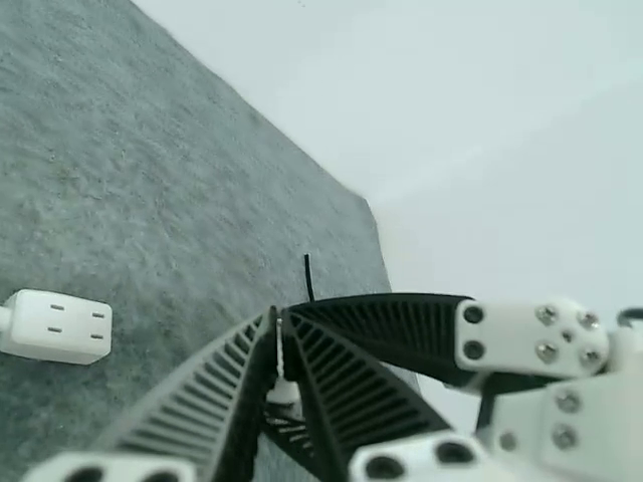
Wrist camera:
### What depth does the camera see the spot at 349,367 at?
3.8 in

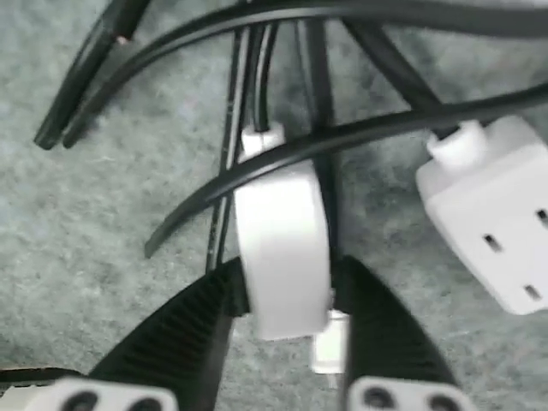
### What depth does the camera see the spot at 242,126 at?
4.3 in

